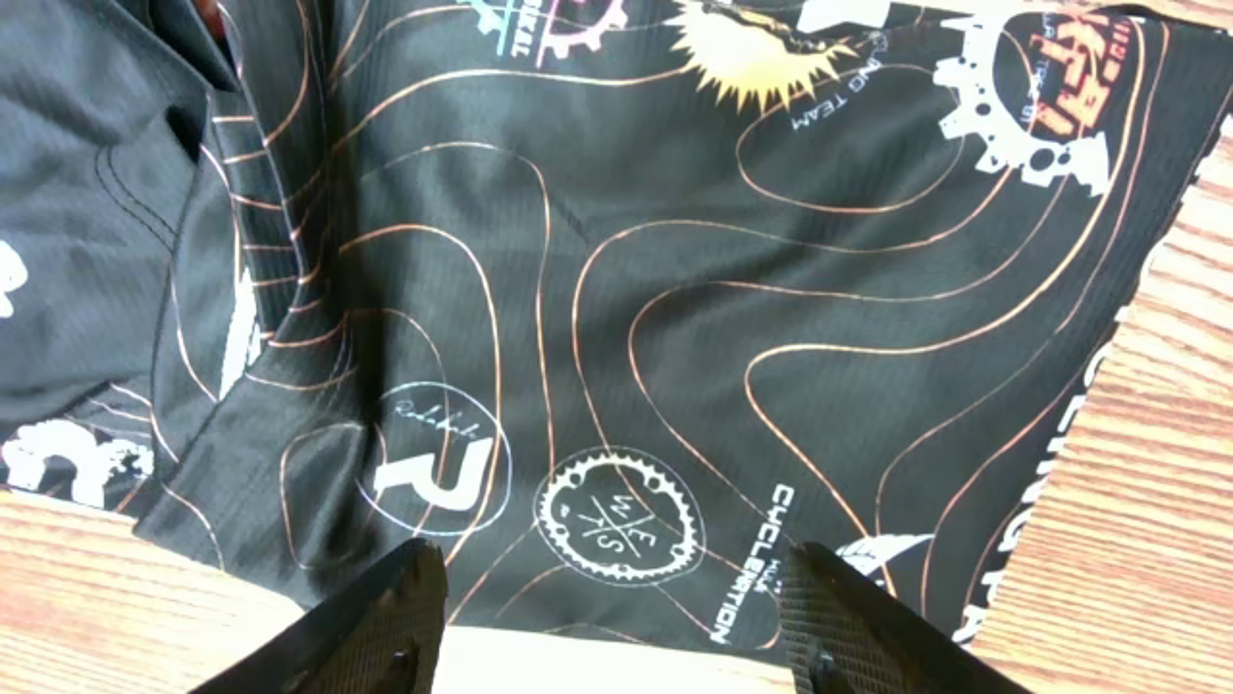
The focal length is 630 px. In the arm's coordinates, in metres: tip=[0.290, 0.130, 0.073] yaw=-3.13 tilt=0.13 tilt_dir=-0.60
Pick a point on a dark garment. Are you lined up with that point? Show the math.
Dark garment: at (605, 290)
Where the gripper would land: (638, 399)
Error right in the picture ≈ -0.008 m
Error up in the picture ≈ 0.026 m
Picture right, in the arm's axes = (cos(yaw), sin(yaw)) = (cos(-3.13), sin(-3.13)) = (-1.000, -0.012)
Picture up, in the arm's axes = (-sin(yaw), cos(yaw)) = (0.012, -1.000)
Move = error right × picture right + error up × picture up = -0.008 × (-1.000, -0.012) + 0.026 × (0.012, -1.000) = (0.008, -0.026) m
New position = tip + move = (0.290, 0.130) + (0.008, -0.026) = (0.298, 0.104) m
Distance to move = √(0.008² + (-0.026)²) = 0.027 m
Lined up (within 0.02 m)? 0.027 ≥ 0.02, so no
